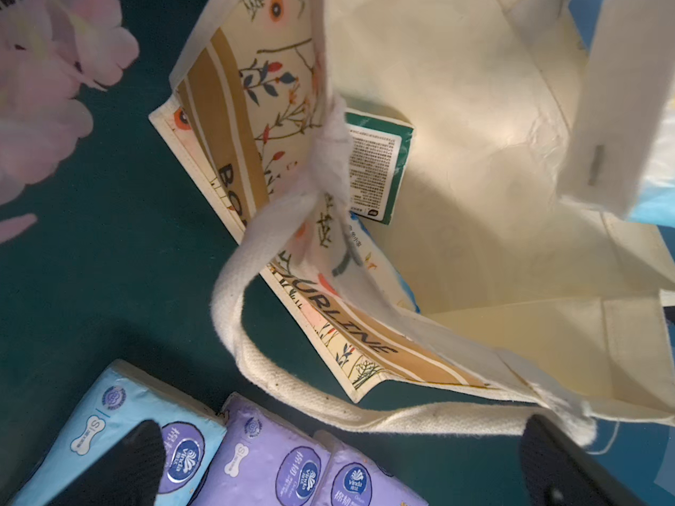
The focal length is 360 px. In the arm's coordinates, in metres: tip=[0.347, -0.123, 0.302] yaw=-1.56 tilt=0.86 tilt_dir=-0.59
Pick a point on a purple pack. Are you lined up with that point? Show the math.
Purple pack: at (266, 469)
Spot straight below the gripper: (175, 325)
Error right in the image ≈ 0.068 m
Error up in the image ≈ -0.106 m
Image right, in the arm's axes = (cos(yaw), sin(yaw)) = (cos(-1.56), sin(-1.56)) = (0.011, -1.000)
Image up, in the arm's axes = (-sin(yaw), cos(yaw)) = (1.000, 0.011)
Move = error right × image right + error up × image up = 0.068 × (0.011, -1.000) + (-0.106) × (1.000, 0.011) = (-0.105, -0.069) m
Goal = tip + move = (0.347, -0.123) + (-0.105, -0.069) = (0.242, -0.192) m
Distance to move = √((-0.105)² + (-0.069)²) = 0.126 m
Lined up (within 0.02 m)? 0.126 ≥ 0.02, so no
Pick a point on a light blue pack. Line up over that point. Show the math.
Light blue pack: at (127, 398)
Spot straight below the gripper: (175, 325)
Error right in the image ≈ -0.036 m
Error up in the image ≈ -0.041 m
Image right, in the arm's axes = (cos(yaw), sin(yaw)) = (cos(-1.56), sin(-1.56)) = (0.011, -1.000)
Image up, in the arm's axes = (-sin(yaw), cos(yaw)) = (1.000, 0.011)
Move = error right × image right + error up × image up = -0.036 × (0.011, -1.000) + (-0.041) × (1.000, 0.011) = (-0.041, 0.036) m
Goal = tip + move = (0.347, -0.123) + (-0.041, 0.036) = (0.306, -0.087) m
Distance to move = √((-0.041)² + 0.036²) = 0.055 m
Lined up to begin with (within 0.02 m)? 0.055 ≥ 0.02, so no
